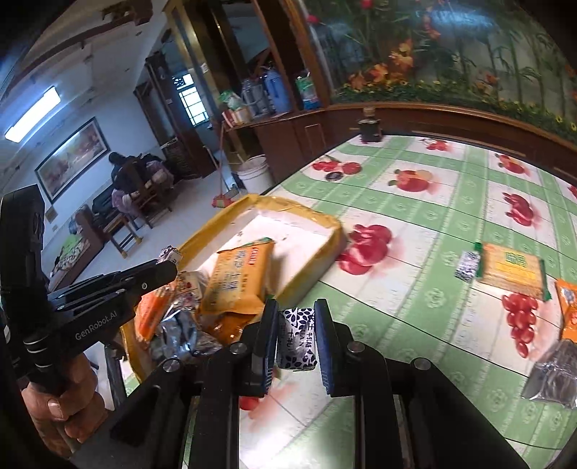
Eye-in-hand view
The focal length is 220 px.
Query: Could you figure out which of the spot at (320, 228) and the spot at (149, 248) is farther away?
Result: the spot at (149, 248)
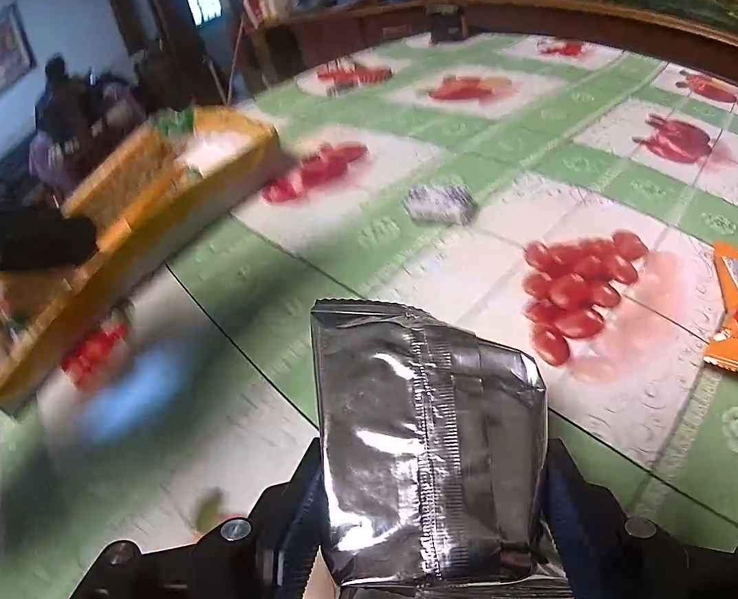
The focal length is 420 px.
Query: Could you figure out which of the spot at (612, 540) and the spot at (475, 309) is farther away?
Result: the spot at (475, 309)
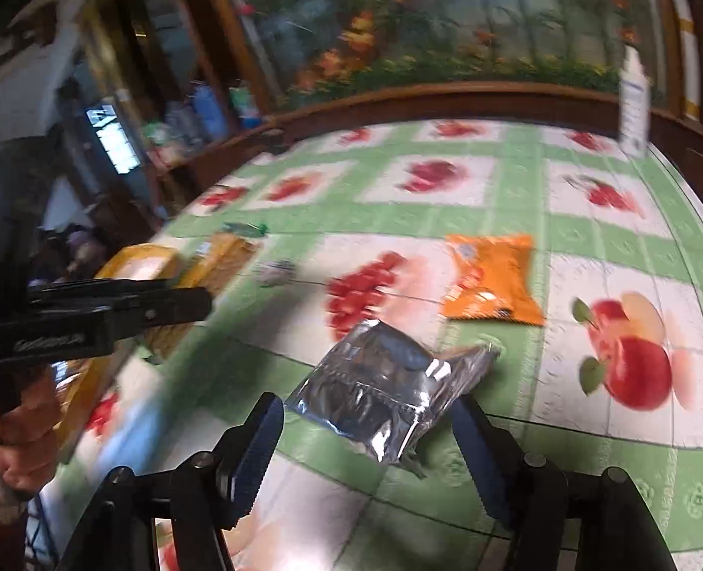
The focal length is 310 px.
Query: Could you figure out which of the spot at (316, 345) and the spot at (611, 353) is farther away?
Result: the spot at (316, 345)
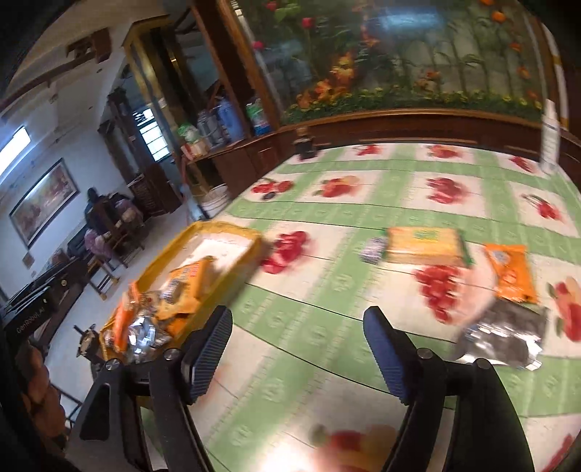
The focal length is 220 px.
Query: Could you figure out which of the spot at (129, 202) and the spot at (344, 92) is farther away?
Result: the spot at (129, 202)
